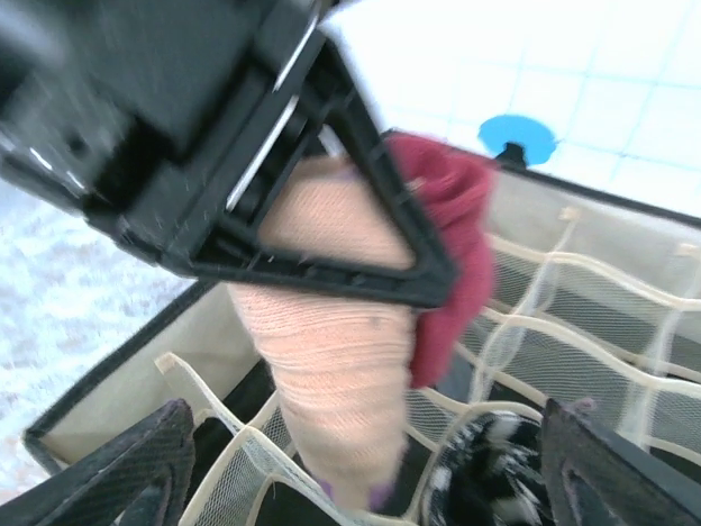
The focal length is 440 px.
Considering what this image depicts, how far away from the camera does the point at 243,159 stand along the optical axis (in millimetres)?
95

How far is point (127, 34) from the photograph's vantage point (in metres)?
0.07

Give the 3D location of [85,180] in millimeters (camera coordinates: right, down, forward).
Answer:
(-43, -13, 71)

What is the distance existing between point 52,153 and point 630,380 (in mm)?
264

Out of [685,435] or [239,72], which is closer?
[239,72]

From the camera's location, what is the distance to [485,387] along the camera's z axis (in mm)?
293

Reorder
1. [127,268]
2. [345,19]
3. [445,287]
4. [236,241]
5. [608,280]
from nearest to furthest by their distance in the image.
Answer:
[236,241] < [445,287] < [608,280] < [127,268] < [345,19]

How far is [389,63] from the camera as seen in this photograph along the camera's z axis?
1.748 ft

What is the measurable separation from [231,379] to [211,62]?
0.829 feet

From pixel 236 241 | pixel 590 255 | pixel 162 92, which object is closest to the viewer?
pixel 162 92

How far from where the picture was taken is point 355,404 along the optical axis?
11.7cm

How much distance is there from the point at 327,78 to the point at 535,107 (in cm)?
44.1

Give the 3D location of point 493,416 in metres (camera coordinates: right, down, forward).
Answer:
(0.065, 0.069, 0.197)

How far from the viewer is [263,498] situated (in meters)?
0.25

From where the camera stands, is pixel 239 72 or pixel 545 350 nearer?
pixel 239 72

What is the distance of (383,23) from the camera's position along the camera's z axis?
1.663 feet

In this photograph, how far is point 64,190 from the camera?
0.07 m

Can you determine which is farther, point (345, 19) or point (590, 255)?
point (345, 19)

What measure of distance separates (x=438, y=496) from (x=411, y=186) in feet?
0.40

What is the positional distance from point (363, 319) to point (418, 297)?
0.74 inches

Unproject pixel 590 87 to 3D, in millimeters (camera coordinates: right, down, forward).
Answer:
(242, -177, 436)

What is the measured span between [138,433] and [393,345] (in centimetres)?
6.8

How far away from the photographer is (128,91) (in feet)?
0.24
